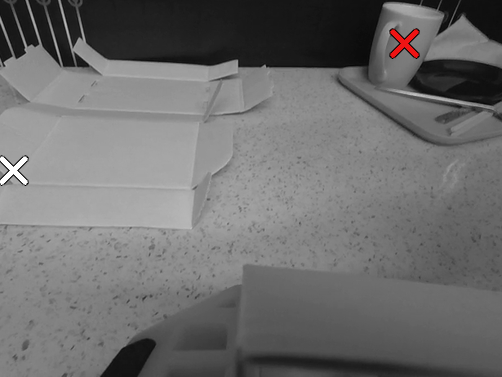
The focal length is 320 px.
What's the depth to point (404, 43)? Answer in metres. 0.431
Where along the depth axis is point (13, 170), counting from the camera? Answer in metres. 0.255
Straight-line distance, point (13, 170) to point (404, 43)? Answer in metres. 0.475
